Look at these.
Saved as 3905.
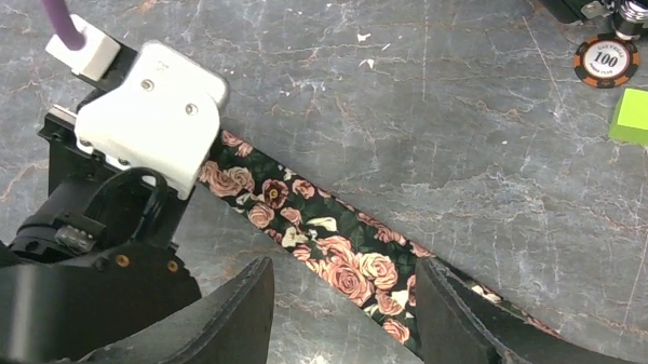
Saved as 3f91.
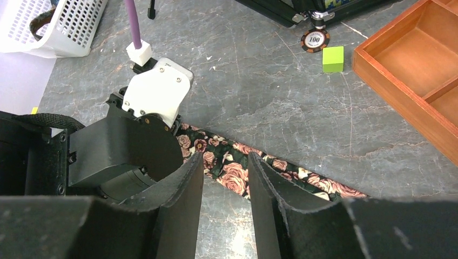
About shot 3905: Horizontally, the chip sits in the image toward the right.
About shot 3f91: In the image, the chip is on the right.
